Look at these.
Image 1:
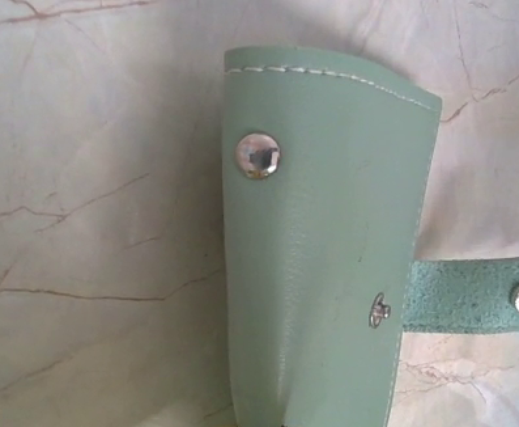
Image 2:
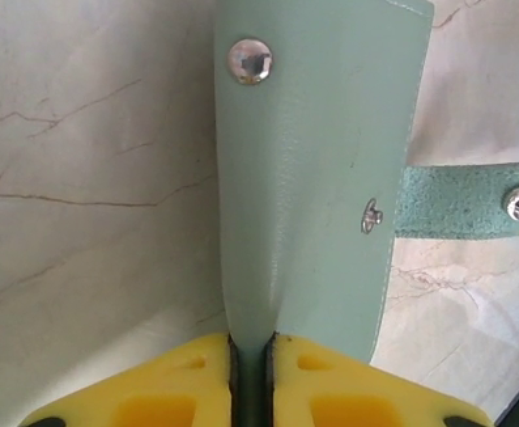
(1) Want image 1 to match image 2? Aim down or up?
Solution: down
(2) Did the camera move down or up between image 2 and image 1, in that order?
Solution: up
